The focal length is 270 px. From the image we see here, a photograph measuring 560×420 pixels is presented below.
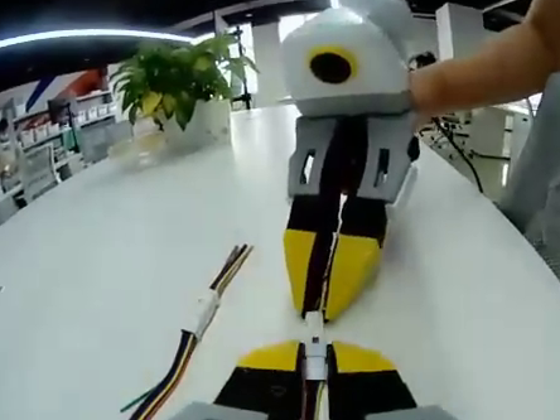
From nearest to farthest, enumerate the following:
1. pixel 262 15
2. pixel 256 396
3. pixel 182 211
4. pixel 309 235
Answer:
pixel 256 396 → pixel 309 235 → pixel 182 211 → pixel 262 15

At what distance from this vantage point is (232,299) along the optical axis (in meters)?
0.17

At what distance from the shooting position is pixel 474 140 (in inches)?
116.45

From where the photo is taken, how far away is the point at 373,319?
0.431 ft

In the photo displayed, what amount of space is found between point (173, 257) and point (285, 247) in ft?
0.39

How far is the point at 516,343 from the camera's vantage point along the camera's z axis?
0.09m

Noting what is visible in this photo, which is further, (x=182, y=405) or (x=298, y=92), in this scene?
(x=298, y=92)

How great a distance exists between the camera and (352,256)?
13.2cm

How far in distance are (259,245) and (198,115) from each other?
504mm

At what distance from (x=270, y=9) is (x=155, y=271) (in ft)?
20.06

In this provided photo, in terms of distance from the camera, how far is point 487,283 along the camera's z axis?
0.429 feet

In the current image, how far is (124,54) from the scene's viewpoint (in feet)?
15.25

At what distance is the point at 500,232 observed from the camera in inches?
6.86

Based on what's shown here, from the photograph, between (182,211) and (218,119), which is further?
(218,119)

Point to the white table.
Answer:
(70,322)

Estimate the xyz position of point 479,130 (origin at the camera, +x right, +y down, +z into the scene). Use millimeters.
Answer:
(2783, -1184, 2876)

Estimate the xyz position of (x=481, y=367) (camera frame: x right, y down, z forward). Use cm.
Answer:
(9.4, 7.7, 8.4)

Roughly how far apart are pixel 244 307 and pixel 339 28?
169 millimetres
